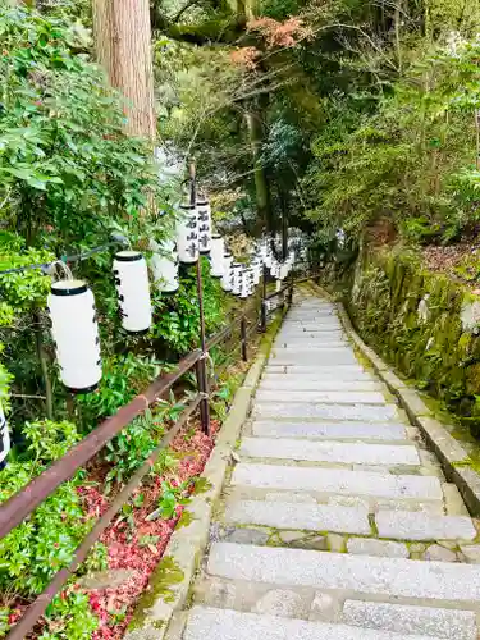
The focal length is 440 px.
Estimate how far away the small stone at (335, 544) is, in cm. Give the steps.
Edges: (326, 538), (346, 538)
True size ~ 11.7 cm
Apparent size = 346 - 326 = 20 px
Distance from the camera = focal length * true size / apparent size = 440 * 11.7 / 20 = 257.4 cm
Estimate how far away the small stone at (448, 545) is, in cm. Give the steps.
Edges: (437, 541), (457, 547)
True size ~ 11.9 cm
Apparent size = sqrt((457 - 437)**2 + (547 - 541)**2) = 21 px
Distance from the camera = focal length * true size / apparent size = 440 * 11.9 / 21 = 249.3 cm
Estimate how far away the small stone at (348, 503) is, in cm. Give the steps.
Edges: (328, 498), (369, 506)
True size ~ 27.7 cm
Apparent size = sqrt((369 - 328)**2 + (506 - 498)**2) = 42 px
Distance from the camera = focal length * true size / apparent size = 440 * 27.7 / 42 = 290.2 cm
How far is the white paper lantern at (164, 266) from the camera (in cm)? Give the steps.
Edges: (162, 240), (166, 292)
True size ~ 37.8 cm
Apparent size = sqrt((166 - 162)**2 + (292 - 240)**2) = 52 px
Distance from the camera = focal length * true size / apparent size = 440 * 37.8 / 52 = 319.8 cm
